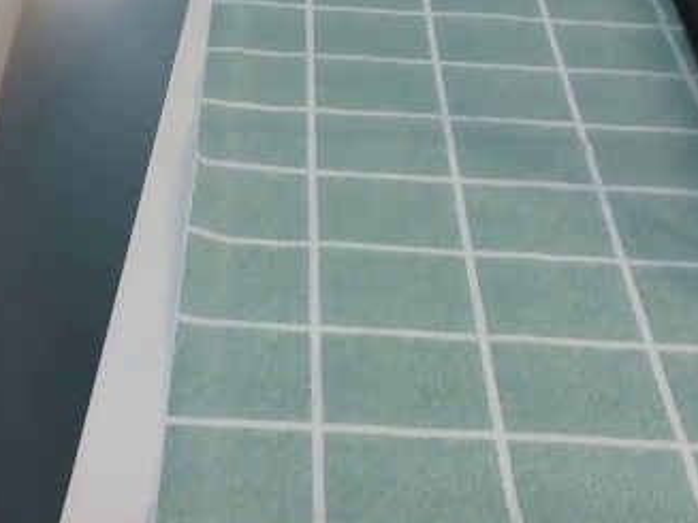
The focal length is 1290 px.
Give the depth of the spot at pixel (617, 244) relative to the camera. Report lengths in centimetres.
42.2 centimetres
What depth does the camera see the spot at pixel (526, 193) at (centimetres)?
44.2 centimetres
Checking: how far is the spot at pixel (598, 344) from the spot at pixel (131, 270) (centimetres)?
13.9 centimetres
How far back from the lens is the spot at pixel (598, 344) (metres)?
0.379 metres
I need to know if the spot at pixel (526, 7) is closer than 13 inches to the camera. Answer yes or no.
no
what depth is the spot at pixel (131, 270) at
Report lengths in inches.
15.2 inches
